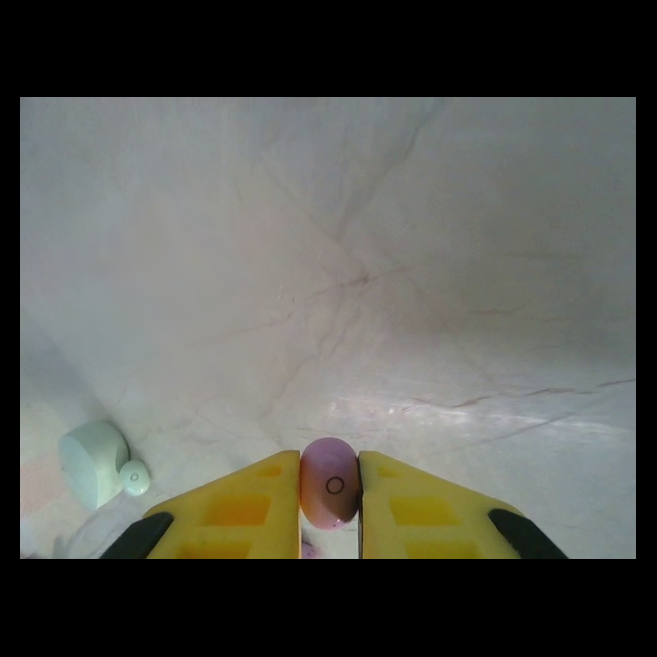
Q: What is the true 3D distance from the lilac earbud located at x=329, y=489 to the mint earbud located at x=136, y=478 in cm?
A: 19.6
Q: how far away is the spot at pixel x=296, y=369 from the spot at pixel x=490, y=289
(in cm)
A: 8.1
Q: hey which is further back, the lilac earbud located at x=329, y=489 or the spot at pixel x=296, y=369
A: spot at pixel x=296, y=369
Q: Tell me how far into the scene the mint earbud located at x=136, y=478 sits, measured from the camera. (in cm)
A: 22.9
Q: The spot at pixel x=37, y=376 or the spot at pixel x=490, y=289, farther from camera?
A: spot at pixel x=37, y=376
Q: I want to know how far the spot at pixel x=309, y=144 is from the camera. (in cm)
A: 12.5
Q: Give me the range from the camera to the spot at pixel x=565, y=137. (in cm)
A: 9.4
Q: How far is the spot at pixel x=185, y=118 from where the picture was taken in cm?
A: 14.6
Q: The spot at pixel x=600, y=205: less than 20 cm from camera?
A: Yes.
